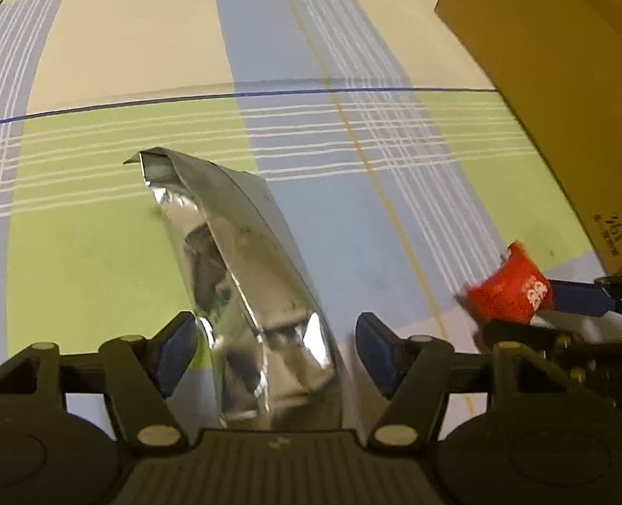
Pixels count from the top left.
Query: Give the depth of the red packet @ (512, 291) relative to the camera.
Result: 0.198 m.
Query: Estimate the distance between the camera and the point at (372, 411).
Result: 0.178 m.
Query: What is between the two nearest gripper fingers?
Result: It is a shiny silver foil packet.
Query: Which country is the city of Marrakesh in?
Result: Marrakesh is in Morocco.
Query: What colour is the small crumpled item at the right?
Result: The small crumpled item is red with some white markings.
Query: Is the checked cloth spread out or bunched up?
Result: Spread out flat
